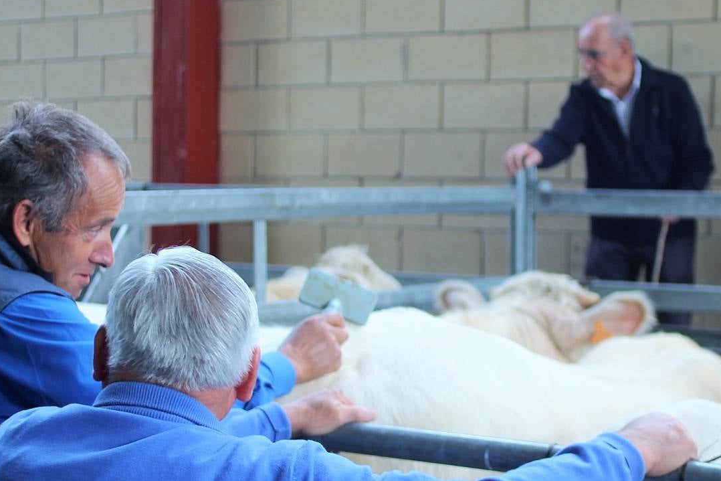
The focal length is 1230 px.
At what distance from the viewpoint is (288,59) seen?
7.20 m

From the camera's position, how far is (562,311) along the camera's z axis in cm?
361

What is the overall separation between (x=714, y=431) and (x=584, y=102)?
3.41 meters

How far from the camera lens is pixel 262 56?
24.0 feet

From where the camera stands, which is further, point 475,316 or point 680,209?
point 680,209

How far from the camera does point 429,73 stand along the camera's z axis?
6630mm

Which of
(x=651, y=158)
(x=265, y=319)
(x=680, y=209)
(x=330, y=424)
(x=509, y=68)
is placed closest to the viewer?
(x=330, y=424)

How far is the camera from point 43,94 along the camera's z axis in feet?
26.5

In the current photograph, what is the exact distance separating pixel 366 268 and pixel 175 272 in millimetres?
3222

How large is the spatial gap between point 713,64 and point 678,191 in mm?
1365

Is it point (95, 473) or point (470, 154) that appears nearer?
point (95, 473)

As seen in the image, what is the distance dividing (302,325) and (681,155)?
3334 mm

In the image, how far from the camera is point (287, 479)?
1212 millimetres

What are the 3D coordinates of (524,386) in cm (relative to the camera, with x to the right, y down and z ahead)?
(32, 28, 236)

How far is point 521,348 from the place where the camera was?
257 centimetres

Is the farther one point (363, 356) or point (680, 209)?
point (680, 209)

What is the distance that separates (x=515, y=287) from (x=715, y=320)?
8.06 ft

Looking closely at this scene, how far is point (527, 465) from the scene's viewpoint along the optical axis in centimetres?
135

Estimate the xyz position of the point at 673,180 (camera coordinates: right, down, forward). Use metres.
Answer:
(1.33, -0.26, 5.17)

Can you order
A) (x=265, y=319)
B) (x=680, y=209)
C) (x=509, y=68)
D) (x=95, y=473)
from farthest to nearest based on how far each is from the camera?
(x=509, y=68)
(x=680, y=209)
(x=265, y=319)
(x=95, y=473)

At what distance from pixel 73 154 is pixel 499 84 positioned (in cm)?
481

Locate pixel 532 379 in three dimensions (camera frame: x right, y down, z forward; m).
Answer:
(0.34, 0.27, 2.40)

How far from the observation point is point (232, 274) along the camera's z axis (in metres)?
1.34
